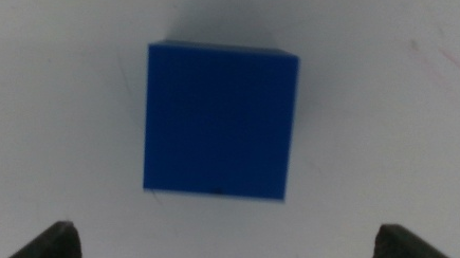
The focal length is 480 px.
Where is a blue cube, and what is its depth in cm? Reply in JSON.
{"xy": [220, 88], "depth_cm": 15.7}
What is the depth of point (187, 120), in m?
0.159
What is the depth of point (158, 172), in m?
0.164
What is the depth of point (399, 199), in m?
0.214
